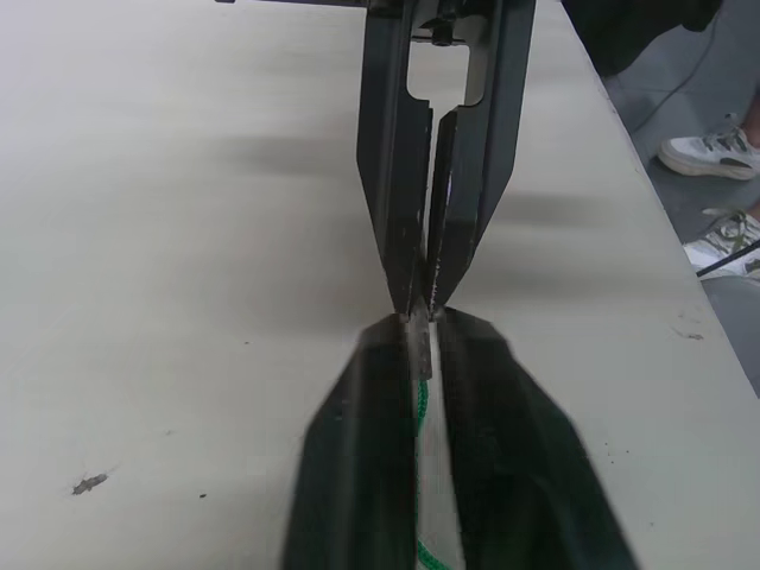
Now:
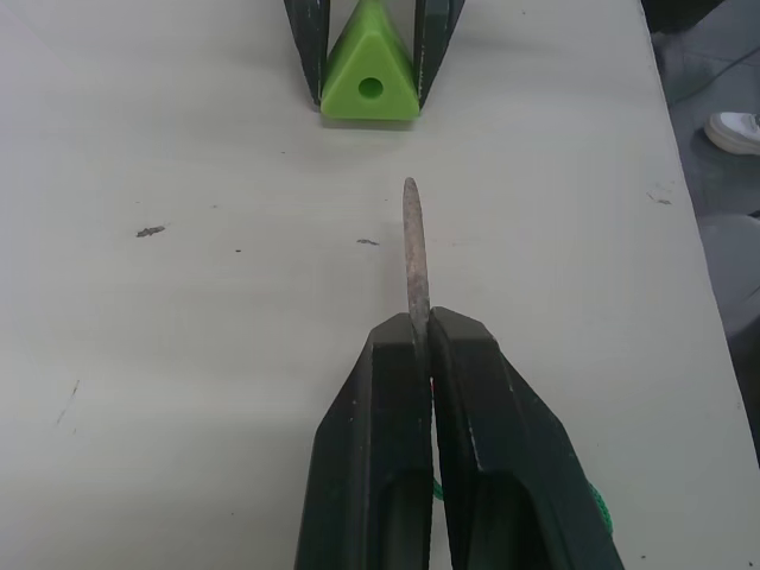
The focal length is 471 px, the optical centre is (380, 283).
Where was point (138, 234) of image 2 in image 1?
[74, 490]
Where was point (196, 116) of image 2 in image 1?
[139, 310]
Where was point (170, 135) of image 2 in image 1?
[109, 341]
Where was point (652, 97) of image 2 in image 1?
[649, 205]
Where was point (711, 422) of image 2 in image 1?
out of view
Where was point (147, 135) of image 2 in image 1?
[82, 345]
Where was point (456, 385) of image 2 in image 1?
on the gripper
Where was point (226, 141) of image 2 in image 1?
[177, 339]
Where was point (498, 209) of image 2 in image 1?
hidden
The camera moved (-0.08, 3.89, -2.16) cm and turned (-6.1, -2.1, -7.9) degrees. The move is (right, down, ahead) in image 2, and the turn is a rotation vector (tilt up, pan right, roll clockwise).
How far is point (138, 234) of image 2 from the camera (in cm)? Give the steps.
Same point in image 1: (74, 490)
Lens distortion: small
Corrected for the turn = (74, 490) rotated by (6.1, 2.1, 7.9) degrees = (87, 389)
Parallax in y = 389 - 234 = 155 px
Pixels from centre = 389 - 283 = 106 px
Depth = (focal length * move down - pixels from centre * move ahead) / parallax = (471 * 3.89 - 106 * (-2.16)) / 155 = (1832.19 - (-228.96)) / 155 = 2061.15 / 155 = 13.3 cm
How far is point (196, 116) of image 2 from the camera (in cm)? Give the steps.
Same point in image 1: (139, 310)
Lens distortion: small
Corrected for the turn = (139, 310) rotated by (6.1, 2.1, 7.9) degrees = (162, 228)
Parallax in y = 228 - 116 = 112 px
Pixels from centre = 228 - 283 = -55 px
Depth = (focal length * move down - pixels from centre * move ahead) / parallax = (471 * 3.89 - (-55) * (-2.16)) / 112 = (1832.19 - 118.8) / 112 = 1713.39 / 112 = 15.3 cm
